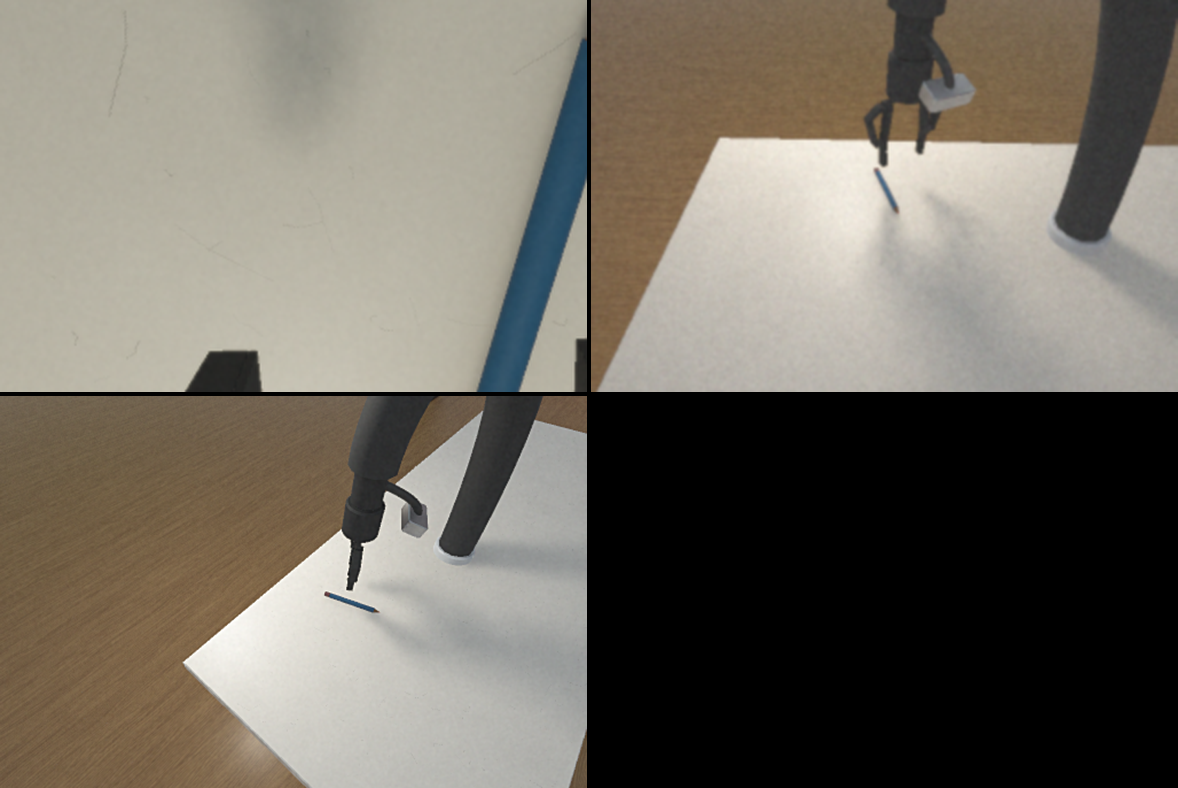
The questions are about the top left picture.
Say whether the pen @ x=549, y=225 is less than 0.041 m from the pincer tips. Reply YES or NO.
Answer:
NO.
